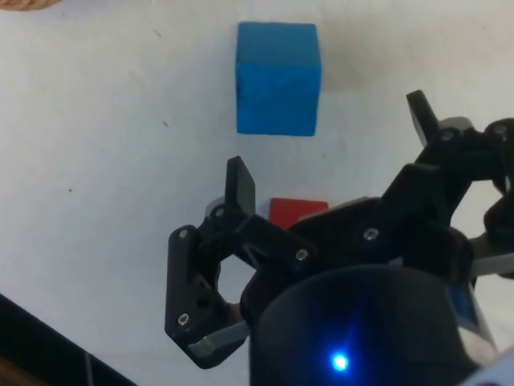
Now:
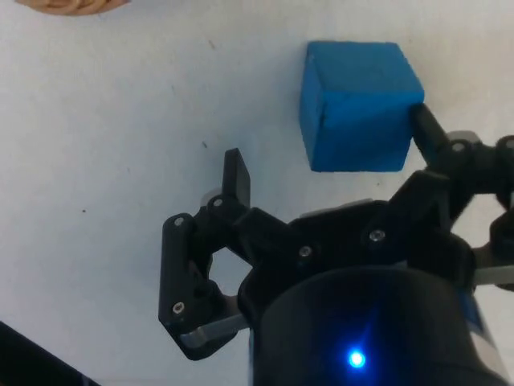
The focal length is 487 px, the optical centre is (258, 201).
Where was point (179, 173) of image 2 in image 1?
[147, 151]
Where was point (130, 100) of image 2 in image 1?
[96, 86]
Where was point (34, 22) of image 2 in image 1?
[10, 23]
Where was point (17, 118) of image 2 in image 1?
[4, 107]
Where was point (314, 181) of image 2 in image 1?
[266, 154]
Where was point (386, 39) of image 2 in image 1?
[305, 21]
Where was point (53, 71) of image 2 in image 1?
[29, 63]
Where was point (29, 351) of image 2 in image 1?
[36, 327]
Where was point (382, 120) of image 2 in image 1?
[294, 88]
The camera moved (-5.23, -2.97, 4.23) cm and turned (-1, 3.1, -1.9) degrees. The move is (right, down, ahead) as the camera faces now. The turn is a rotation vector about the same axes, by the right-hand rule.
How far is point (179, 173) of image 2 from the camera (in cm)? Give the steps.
Same point in image 1: (147, 151)
Lens distortion: small
Corrected for the turn = (147, 151) rotated by (1, -3.1, 1.9) degrees = (121, 137)
Shift in x = 121 − 179 = -58 px
Pixels from centre = 121 − 258 = -137 px
Depth = (focal length × move right − pixels from centre × move ahead) ÷ shift = (487 × (-5.23) − (-137) × 4.23) ÷ (-58) = (-2547.01 − (-579.51)) ÷ (-58) = -1967.5 ÷ (-58) = 33.9 cm
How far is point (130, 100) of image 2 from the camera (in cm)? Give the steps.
Same point in image 1: (96, 86)
Lens distortion: small
Corrected for the turn = (96, 86) rotated by (1, -3.1, 1.9) degrees = (70, 69)
Shift in x = 70 − 130 = -60 px
Pixels from centre = 70 − 258 = -188 px
Depth = (focal length × move right − pixels from centre × move ahead) ÷ shift = (487 × (-5.23) − (-188) × 4.23) ÷ (-60) = (-2547.01 − (-795.24)) ÷ (-60) = -1751.77 ÷ (-60) = 29.2 cm
